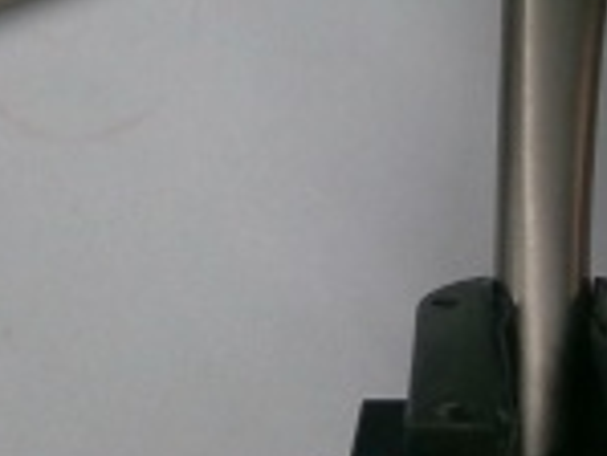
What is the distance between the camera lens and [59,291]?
14.9 centimetres

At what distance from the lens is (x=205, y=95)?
0.149 metres

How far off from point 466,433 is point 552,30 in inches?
1.81

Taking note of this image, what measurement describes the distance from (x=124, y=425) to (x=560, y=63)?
88mm

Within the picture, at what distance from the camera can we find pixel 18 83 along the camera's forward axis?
0.159m

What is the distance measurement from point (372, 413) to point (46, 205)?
0.282ft

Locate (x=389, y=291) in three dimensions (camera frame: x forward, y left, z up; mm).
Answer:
(135, -13, -10)

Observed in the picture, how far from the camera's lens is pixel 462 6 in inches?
5.55

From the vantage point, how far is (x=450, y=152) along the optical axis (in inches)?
5.39

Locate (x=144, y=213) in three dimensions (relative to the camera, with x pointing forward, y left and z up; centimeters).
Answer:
(14.8, 2.4, 0.2)

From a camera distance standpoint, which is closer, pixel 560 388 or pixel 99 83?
pixel 560 388

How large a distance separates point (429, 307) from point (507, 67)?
0.028 meters

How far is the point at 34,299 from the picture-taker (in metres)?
0.150

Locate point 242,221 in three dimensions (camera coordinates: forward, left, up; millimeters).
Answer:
(144, 9, 1)

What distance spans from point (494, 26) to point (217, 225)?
0.177 ft

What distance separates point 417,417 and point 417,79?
0.079 m

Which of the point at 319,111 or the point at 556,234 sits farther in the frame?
the point at 319,111

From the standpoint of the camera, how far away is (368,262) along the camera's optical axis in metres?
0.137

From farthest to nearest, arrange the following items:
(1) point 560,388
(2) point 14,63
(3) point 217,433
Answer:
(2) point 14,63 → (3) point 217,433 → (1) point 560,388

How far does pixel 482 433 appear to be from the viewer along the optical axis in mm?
70

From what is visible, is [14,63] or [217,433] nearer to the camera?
[217,433]

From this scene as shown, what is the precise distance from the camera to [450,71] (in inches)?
5.49

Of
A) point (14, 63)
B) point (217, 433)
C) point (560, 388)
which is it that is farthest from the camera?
point (14, 63)
